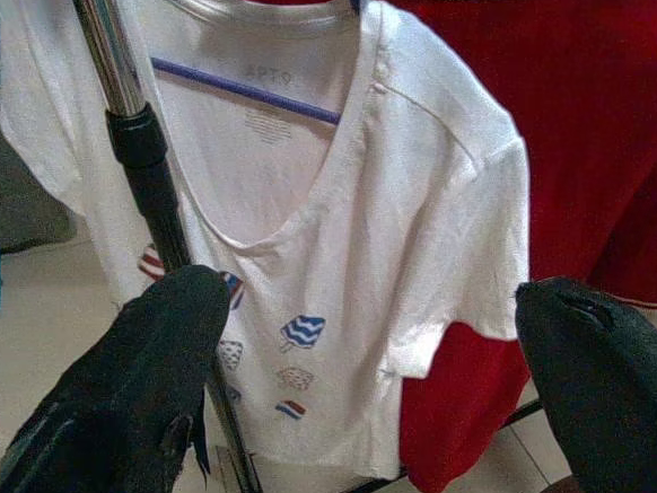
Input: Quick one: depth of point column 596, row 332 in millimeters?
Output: Depth: 75 mm.
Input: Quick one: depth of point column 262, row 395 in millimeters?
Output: Depth: 557 mm.
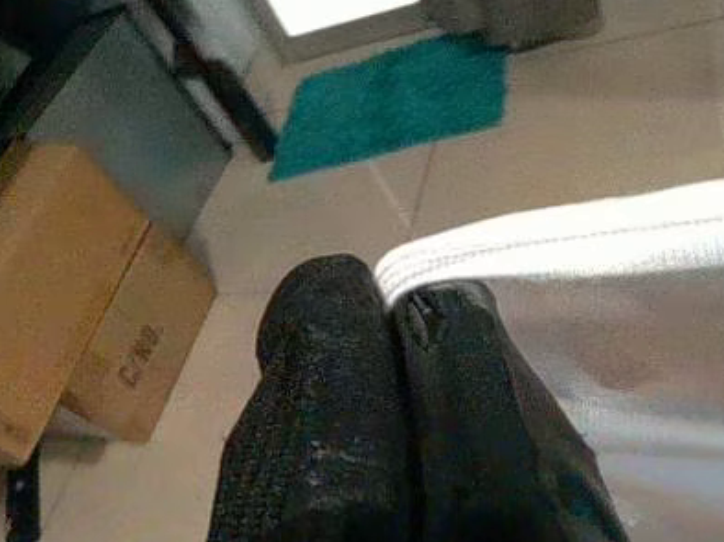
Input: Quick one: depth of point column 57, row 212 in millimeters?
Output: Depth: 1072 mm.
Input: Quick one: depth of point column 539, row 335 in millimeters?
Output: Depth: 99 mm.
